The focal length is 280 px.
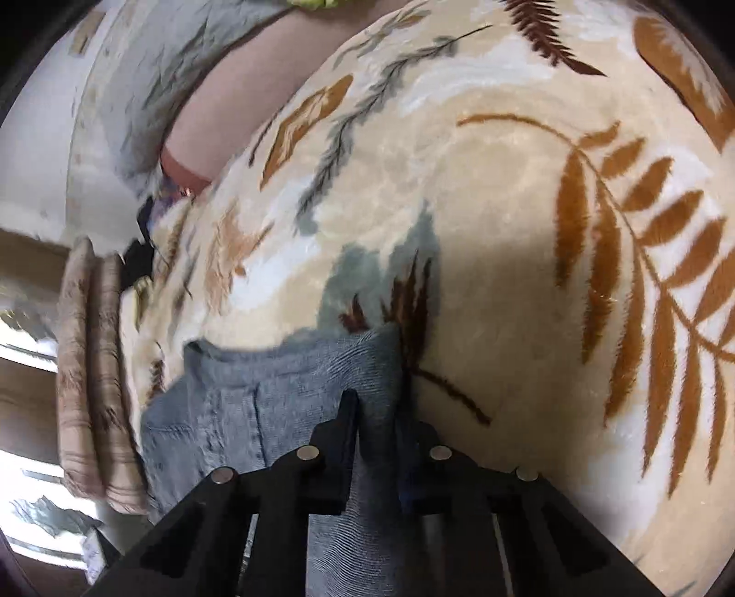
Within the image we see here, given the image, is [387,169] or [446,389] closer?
[446,389]

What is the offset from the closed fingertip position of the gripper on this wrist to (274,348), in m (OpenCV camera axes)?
(-0.061, -0.021, 0.037)

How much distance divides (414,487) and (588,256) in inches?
3.14

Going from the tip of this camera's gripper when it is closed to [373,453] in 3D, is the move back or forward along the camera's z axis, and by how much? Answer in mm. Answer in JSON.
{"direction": "back", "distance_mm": 32}

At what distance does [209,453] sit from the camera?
0.589 ft

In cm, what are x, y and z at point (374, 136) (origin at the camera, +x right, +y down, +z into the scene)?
(0.2, -11.2, 14.4)

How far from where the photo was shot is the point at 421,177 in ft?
0.366

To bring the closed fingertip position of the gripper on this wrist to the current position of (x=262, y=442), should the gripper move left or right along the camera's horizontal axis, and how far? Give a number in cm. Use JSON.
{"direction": "left", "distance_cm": 6.2}

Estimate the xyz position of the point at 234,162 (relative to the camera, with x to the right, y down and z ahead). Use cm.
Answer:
(-22.8, -26.7, 37.3)

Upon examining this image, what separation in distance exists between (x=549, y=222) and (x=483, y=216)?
0.078 feet

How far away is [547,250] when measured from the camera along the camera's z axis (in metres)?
0.071

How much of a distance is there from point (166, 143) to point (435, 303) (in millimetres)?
668

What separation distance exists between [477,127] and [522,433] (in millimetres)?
116

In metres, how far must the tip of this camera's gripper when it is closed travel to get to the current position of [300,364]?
0.040

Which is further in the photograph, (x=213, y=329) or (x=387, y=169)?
(x=213, y=329)

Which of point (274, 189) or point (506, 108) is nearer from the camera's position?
point (506, 108)

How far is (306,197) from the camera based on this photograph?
18.5cm

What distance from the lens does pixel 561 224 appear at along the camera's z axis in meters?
0.066

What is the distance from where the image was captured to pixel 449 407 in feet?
0.289

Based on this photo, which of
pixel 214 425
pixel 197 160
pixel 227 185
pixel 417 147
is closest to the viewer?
pixel 417 147

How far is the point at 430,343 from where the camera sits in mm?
98

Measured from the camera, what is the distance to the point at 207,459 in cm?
18.2

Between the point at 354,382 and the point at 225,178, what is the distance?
17.15 inches

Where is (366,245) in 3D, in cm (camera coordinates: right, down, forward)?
(-0.3, -3.8, 13.6)

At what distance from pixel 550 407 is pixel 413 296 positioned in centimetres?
6.5

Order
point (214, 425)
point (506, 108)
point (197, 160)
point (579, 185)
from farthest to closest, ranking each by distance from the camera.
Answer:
point (197, 160), point (214, 425), point (506, 108), point (579, 185)

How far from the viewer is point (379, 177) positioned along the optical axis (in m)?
0.136
